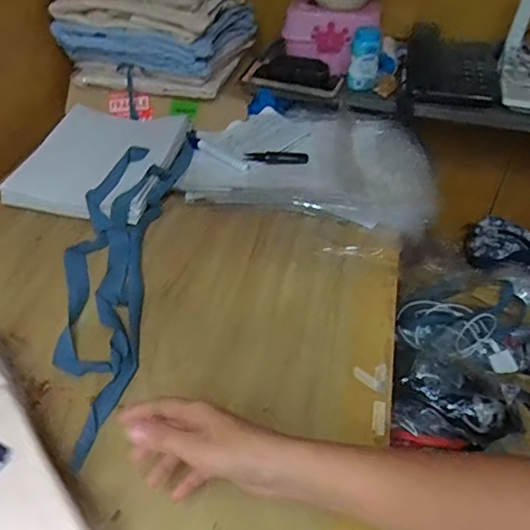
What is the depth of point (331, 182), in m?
0.802
